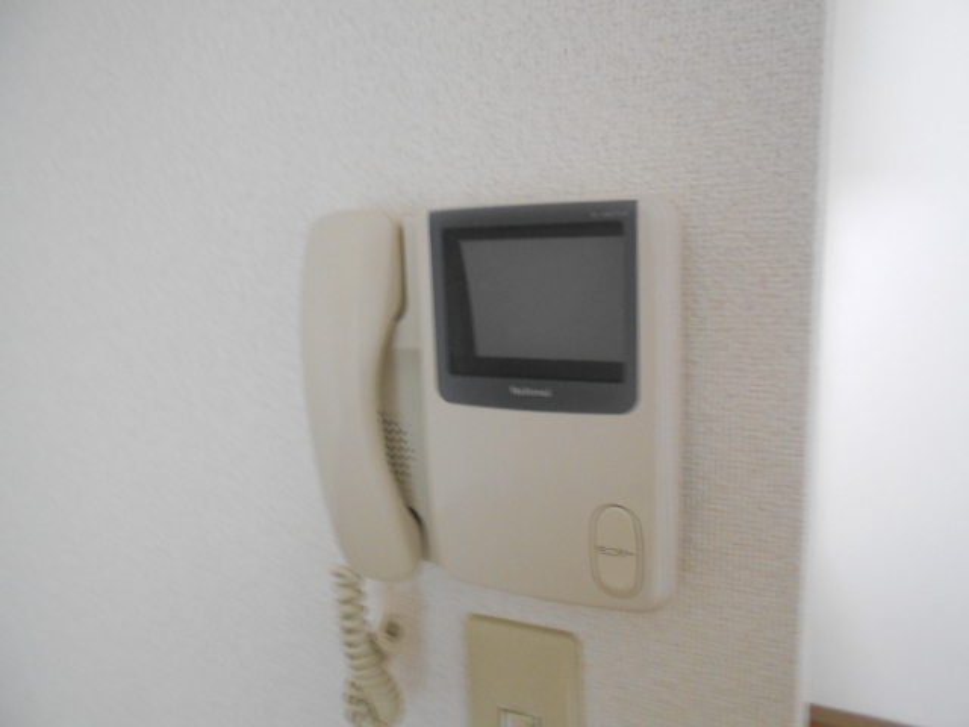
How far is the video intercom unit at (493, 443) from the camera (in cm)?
35.5
